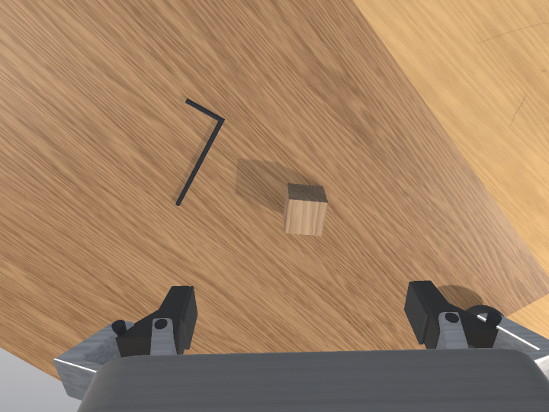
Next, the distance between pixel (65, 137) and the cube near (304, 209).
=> Approximately 176 mm
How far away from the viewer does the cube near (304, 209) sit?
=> Approximately 261 mm
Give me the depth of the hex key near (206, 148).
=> Approximately 265 mm
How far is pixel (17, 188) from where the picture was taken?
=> Approximately 281 mm
